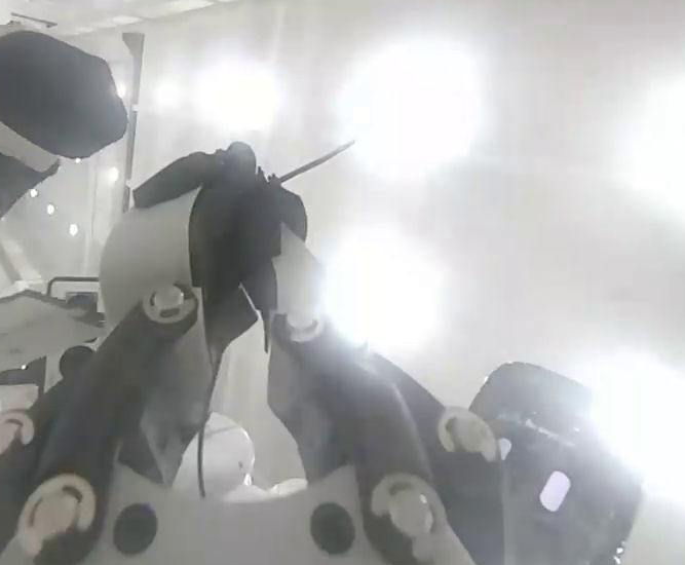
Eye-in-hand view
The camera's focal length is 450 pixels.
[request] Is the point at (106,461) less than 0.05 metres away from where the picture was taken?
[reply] No
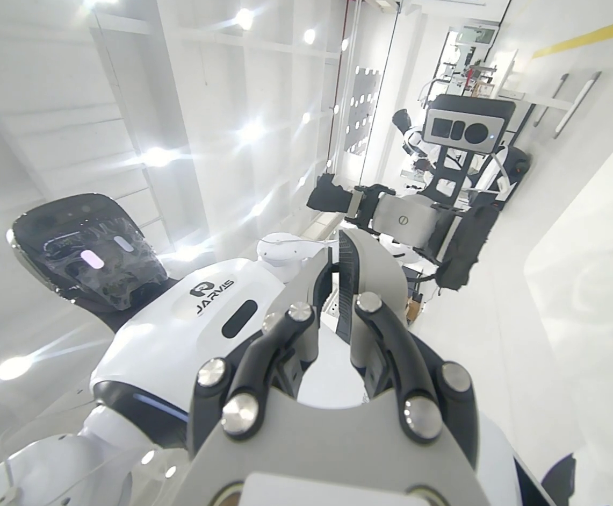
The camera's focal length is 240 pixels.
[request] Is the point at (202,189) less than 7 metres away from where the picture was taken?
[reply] Yes
